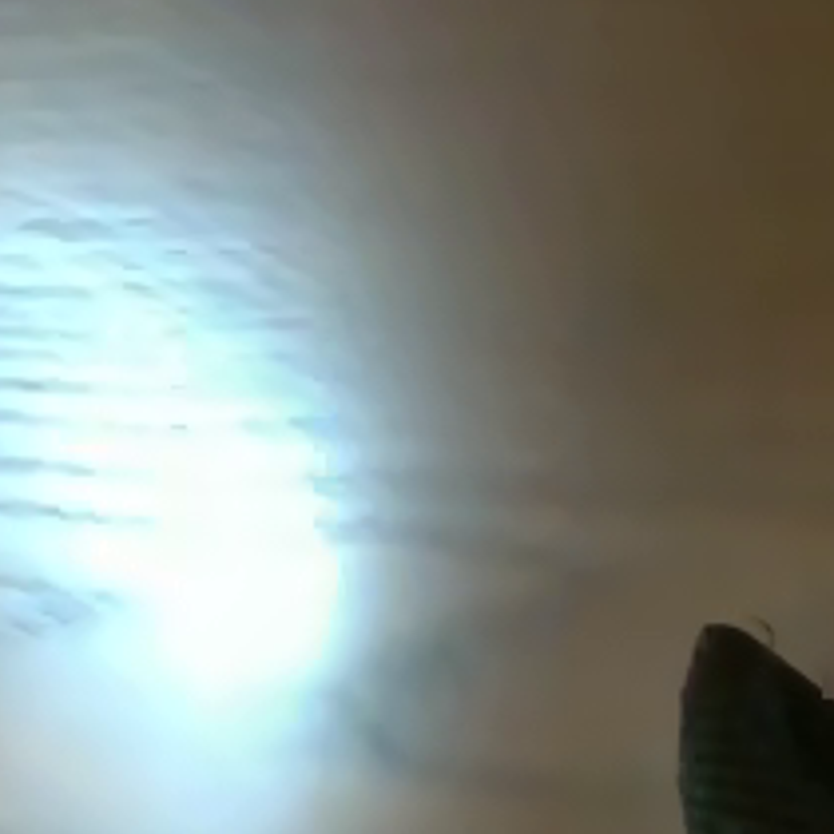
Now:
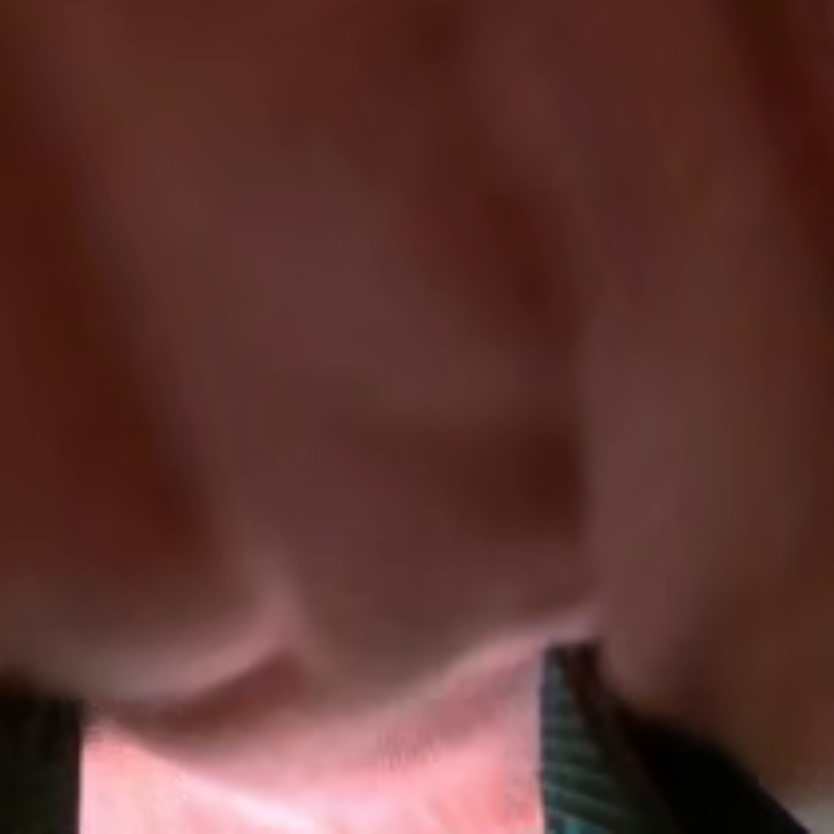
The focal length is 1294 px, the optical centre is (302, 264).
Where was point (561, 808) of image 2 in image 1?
on the gripper
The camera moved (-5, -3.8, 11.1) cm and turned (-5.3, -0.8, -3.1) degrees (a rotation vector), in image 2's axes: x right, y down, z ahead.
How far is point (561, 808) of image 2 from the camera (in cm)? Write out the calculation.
Same point in image 1: it moves with the camera, so can't triangulate
Estimated depth ≈ 8.9 cm
